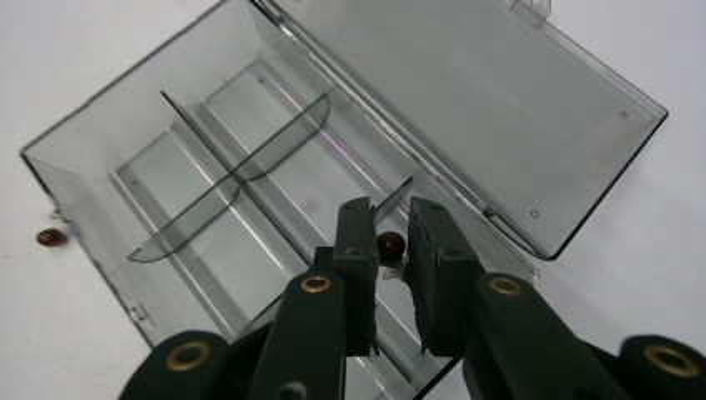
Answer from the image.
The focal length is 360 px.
Operator: What's the distance to the small dark red bead @ <388, 244> from the camera position? Report lengths in mm. Roughly is fine.
Robot: 88 millimetres
Operator: quick q: the box @ <207, 142> under 100 millimetres from the cam? Yes or no?
Robot: no
Operator: Say which is more distant from the camera: pixel <352, 80> or pixel <497, 174>.
Robot: pixel <497, 174>
Operator: Depth reading at the lid @ <500, 100>? Report lengths in mm. Roughly is fine.
Robot: 192 millimetres
